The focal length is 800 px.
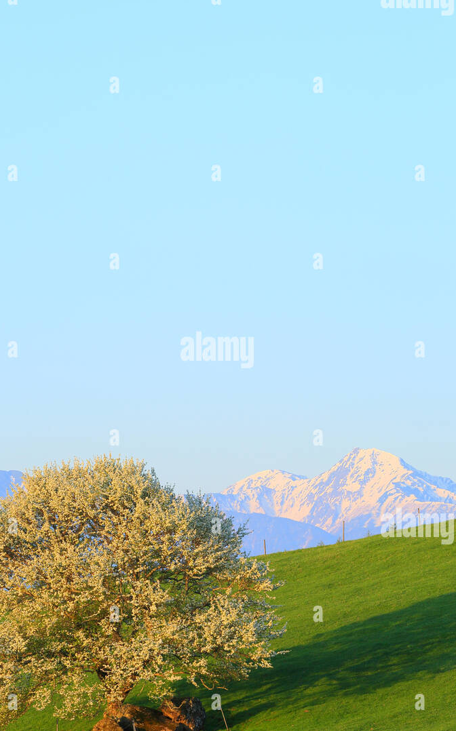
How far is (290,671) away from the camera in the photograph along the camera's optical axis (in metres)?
52.2

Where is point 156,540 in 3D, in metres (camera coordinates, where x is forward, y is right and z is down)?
(42.98, -3.85, 9.42)

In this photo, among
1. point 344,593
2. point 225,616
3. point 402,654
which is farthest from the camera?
point 344,593

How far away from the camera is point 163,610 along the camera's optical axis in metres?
41.5

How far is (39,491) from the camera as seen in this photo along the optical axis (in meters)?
44.5

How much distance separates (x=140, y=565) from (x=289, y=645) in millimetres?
19787

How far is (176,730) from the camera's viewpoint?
144 feet

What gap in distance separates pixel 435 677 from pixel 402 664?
10.6 feet

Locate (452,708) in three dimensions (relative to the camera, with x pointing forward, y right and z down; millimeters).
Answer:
(41948, 11781, 18004)

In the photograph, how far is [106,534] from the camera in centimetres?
4339

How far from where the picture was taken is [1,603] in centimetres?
4280

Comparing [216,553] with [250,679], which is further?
[250,679]

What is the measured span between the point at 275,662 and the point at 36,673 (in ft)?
63.0

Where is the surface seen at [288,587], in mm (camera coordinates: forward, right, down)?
(73602, 5514, 20481)

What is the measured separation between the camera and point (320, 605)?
66.2m

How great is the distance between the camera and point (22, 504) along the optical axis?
44321mm

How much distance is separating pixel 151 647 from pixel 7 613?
9487 mm

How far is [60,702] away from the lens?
178 feet

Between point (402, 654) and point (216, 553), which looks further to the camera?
point (402, 654)

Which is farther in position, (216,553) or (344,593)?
(344,593)

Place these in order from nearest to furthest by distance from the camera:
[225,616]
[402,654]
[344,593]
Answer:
1. [225,616]
2. [402,654]
3. [344,593]

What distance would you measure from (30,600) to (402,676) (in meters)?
22.7

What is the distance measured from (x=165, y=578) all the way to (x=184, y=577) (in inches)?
40.9
